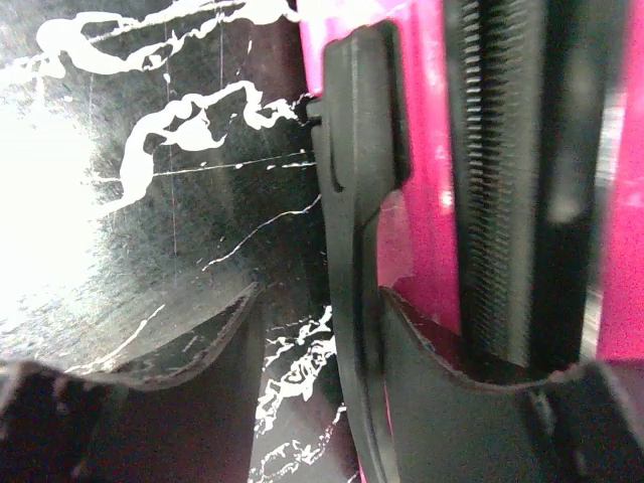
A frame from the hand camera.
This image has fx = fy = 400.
I want to know how far the black handle at pixel 357,201 is from the pink shell at pixel 428,112. Give it in m.
0.033 meters
Which of the spot at 207,235 and the pink shell at pixel 428,112 is at the front, depth-wise?
the pink shell at pixel 428,112
How far does the camera sit from the black handle at pixel 357,201? Give it in m.
0.123 meters
What's the distance between the spot at 325,405 and the spot at 198,297? Give it in m.
0.103 meters
depth of the spot at 305,370
Give it in m.
0.218 meters
Identify whichever of the spot at 622,445 and the spot at 198,297 lies farther from the camera.
the spot at 198,297
